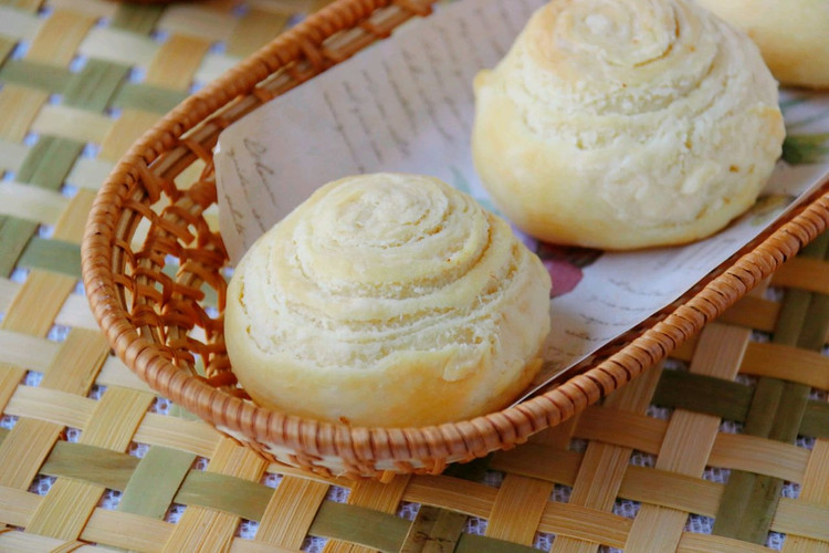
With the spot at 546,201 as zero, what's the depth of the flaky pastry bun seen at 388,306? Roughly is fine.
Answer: -4 centimetres
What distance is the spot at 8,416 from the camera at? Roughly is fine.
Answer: 31 centimetres
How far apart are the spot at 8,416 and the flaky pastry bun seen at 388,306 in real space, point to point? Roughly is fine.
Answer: 9 centimetres
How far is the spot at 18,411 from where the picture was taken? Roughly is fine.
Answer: 31 centimetres
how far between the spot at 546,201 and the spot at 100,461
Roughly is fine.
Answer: 11 centimetres
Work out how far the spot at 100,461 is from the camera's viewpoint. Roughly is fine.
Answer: 30 centimetres
